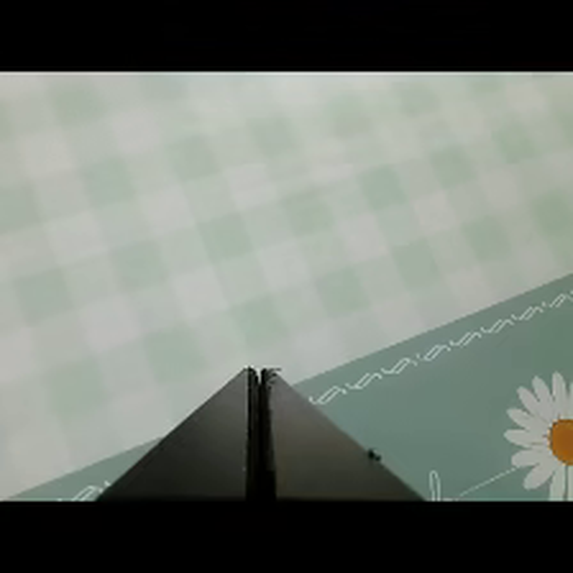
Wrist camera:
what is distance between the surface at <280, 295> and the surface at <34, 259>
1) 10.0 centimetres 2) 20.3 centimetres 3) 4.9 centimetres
2)
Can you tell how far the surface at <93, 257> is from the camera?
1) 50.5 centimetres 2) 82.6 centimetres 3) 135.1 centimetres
1)
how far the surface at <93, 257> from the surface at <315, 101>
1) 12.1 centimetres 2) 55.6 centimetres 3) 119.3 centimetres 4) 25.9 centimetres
4)
